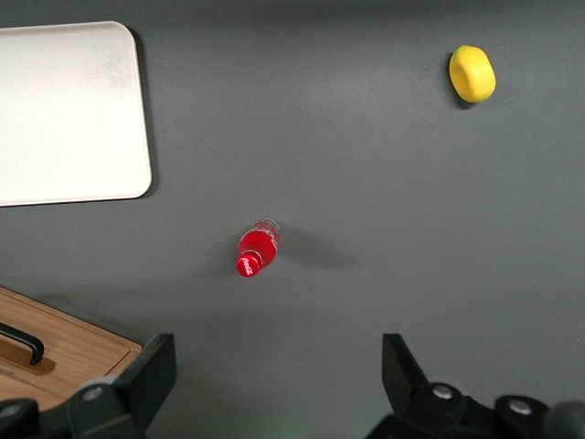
Input: Imagine arms parked at each side of the frame. Which arm, left or right, would need to stretch less to reach the cabinet @ (64, 352)?
Output: left
Input: Would nudging the camera leftward bring the yellow lemon closer to the middle of the view?
Output: no
Input: In the camera image, which way does the gripper travel when it goes straight from the red bottle @ (256, 249) over to the yellow lemon: right or left?
Output: right
